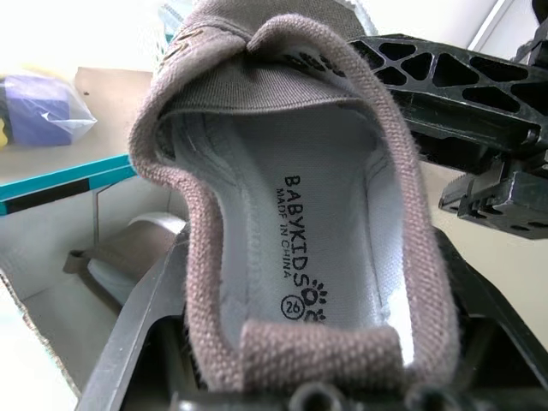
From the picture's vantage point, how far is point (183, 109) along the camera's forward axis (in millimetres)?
68

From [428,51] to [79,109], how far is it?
0.36 metres

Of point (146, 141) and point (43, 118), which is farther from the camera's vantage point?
point (43, 118)

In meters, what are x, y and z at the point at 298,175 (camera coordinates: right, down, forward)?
(0.007, -0.010, 0.103)

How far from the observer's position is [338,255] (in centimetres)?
10.3

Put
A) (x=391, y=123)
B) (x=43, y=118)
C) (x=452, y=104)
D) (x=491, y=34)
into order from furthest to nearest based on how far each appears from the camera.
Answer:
1. (x=491, y=34)
2. (x=43, y=118)
3. (x=452, y=104)
4. (x=391, y=123)

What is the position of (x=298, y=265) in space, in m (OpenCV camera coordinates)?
(0.007, 0.017, 0.102)

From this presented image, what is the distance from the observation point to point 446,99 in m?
0.09

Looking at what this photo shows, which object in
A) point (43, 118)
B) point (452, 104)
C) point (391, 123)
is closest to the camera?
point (391, 123)

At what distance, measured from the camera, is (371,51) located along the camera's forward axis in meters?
0.10

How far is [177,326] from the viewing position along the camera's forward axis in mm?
62

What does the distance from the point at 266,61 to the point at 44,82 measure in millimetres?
362

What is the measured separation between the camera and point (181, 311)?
6.2cm

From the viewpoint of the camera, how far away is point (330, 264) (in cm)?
10.2

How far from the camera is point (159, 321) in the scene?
6.1 cm

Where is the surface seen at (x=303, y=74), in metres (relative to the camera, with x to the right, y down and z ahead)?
(0.007, -0.032, 0.081)

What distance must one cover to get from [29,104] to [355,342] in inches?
15.06

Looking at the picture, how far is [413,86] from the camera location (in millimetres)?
91

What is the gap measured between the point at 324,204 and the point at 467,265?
0.141ft

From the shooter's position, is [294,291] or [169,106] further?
[294,291]

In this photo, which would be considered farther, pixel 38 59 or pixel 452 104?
pixel 38 59

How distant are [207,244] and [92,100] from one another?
48.0 centimetres
